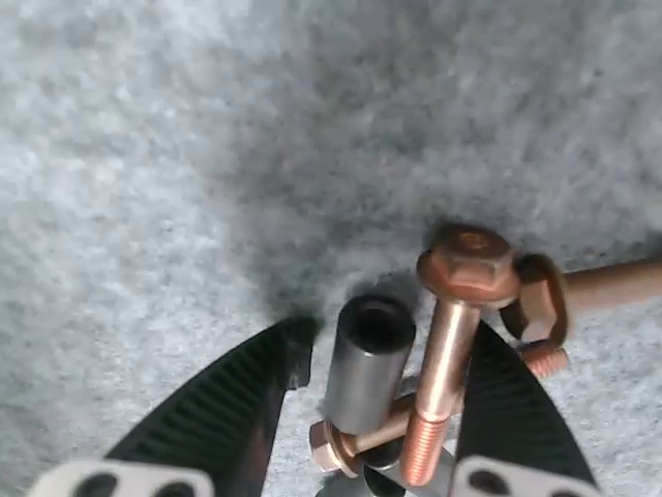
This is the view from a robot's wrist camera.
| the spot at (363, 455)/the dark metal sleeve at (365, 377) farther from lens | the spot at (363, 455) |
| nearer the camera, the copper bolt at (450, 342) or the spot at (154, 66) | the spot at (154, 66) |
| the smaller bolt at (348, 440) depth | 13.1 cm |
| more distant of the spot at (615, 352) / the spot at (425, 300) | the spot at (615, 352) |
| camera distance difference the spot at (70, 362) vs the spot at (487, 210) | 2.3 cm |
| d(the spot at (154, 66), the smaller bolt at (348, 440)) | 10.5 cm |
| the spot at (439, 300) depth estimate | 9.5 cm |
